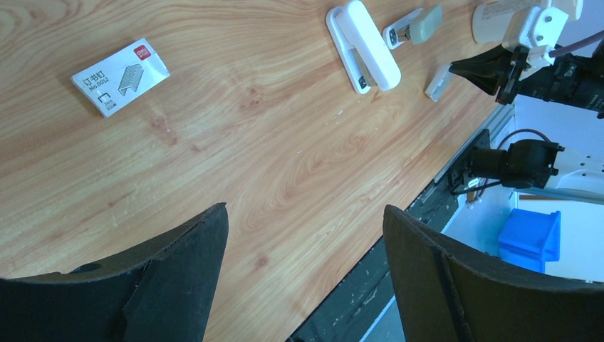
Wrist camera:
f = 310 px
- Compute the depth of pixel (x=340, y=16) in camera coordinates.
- It's about 12.8 in away.
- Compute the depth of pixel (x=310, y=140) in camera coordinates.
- It's about 13.9 in away.
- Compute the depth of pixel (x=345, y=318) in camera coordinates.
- It's about 17.3 in away.
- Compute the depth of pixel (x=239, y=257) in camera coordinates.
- It's about 12.3 in away.
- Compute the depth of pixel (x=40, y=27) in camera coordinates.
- It's about 7.5 in away.
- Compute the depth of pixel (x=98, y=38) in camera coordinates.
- It's about 8.3 in away.
